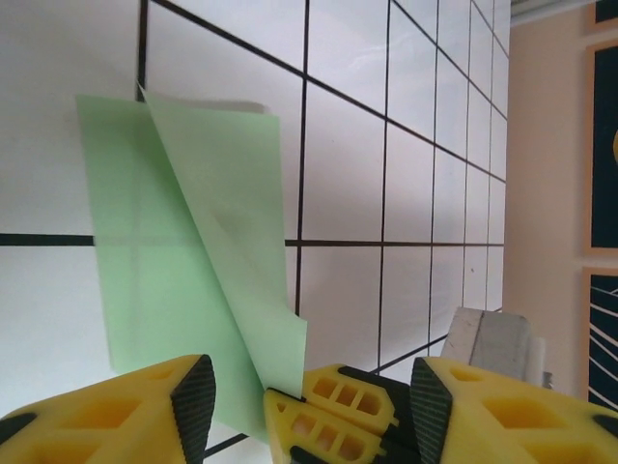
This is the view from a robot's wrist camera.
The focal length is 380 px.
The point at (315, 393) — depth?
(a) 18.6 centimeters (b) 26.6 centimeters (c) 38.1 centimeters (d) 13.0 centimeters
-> a
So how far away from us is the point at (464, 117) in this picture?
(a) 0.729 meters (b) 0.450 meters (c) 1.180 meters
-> b
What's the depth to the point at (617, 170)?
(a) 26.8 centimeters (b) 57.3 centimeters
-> b
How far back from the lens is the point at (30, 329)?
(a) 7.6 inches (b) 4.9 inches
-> b
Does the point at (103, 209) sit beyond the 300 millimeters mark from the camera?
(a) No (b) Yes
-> a
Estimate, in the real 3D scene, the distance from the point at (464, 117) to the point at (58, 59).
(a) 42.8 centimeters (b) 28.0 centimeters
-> a
